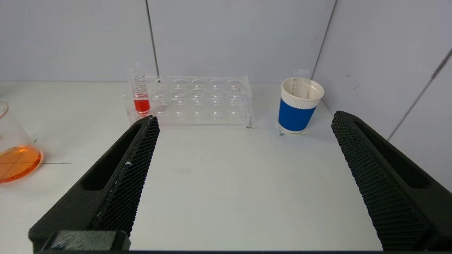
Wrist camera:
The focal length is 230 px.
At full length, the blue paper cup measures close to 4 in.
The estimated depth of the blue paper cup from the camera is 18 in.
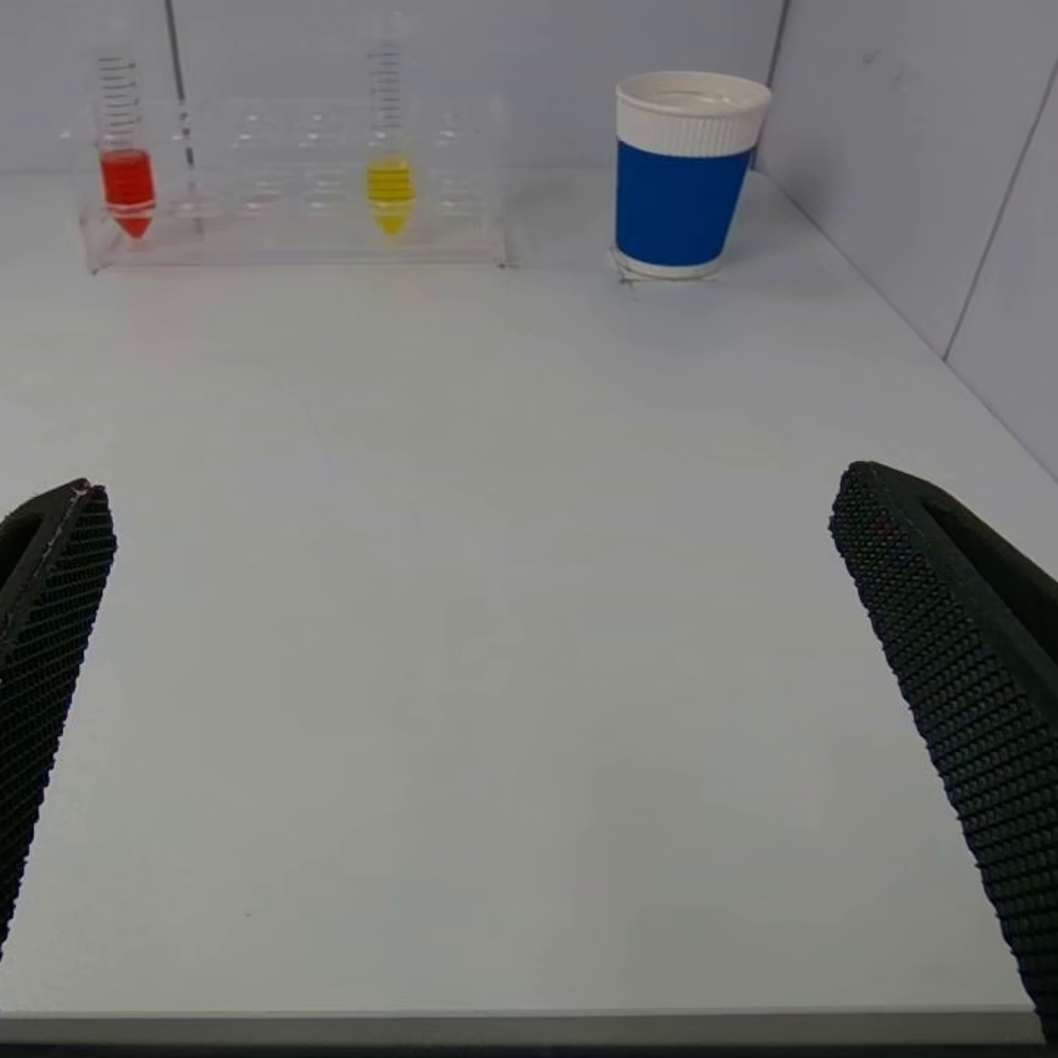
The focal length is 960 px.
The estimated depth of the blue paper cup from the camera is 18 in.
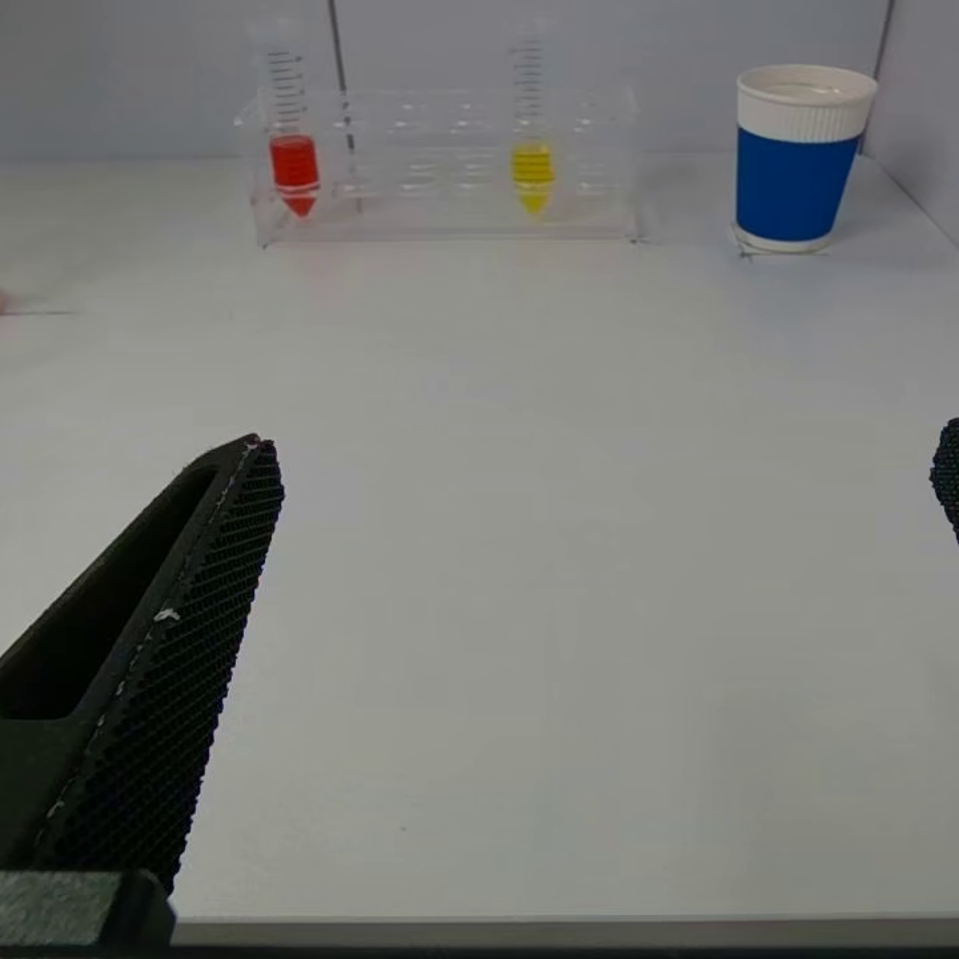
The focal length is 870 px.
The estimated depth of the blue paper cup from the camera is 18 in.
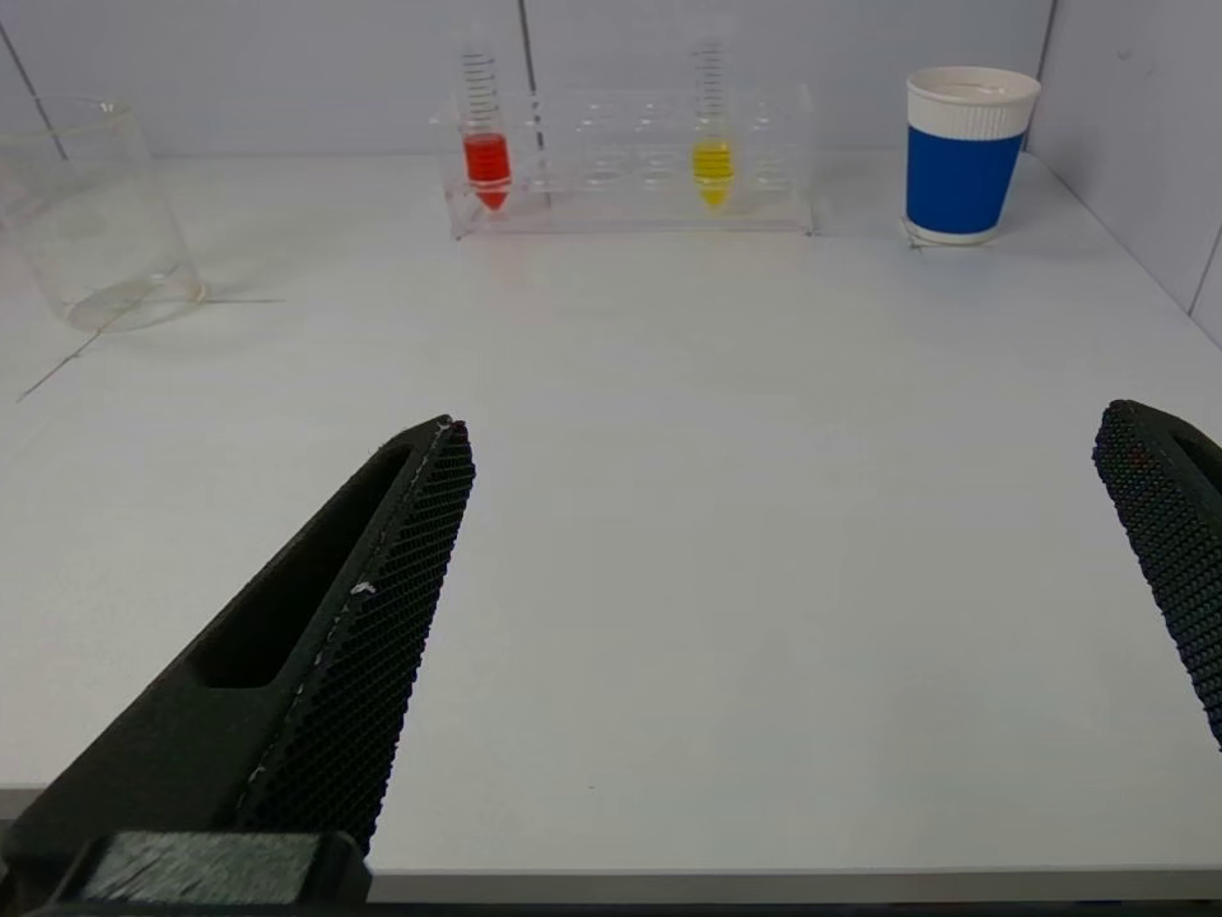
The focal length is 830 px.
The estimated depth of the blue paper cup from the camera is 18 in.
